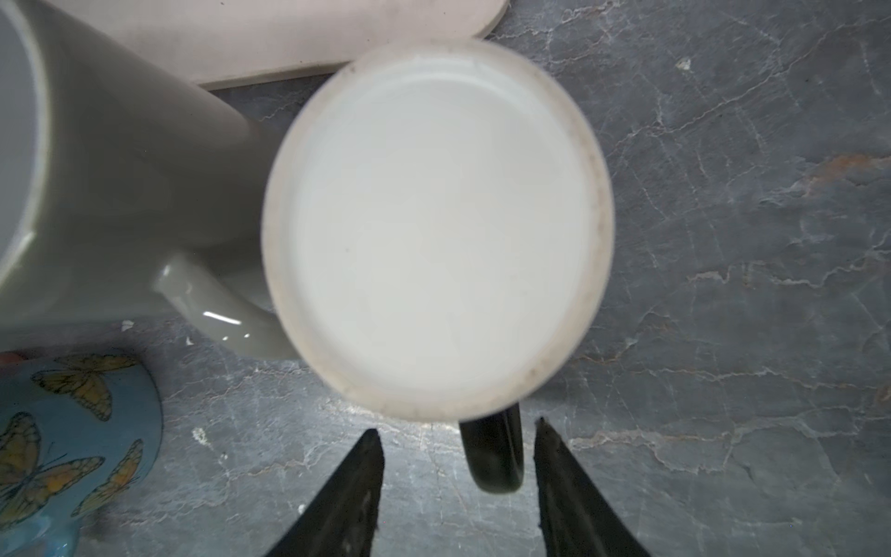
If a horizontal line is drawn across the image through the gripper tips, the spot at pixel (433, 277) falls above it.
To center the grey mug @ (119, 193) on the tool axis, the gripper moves 7.6 centimetres to the left and 7.1 centimetres up.
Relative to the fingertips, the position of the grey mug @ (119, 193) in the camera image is higher.
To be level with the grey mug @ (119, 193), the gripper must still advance 0.7 centimetres.
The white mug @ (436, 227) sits 6.7 centimetres from the gripper's fingertips.
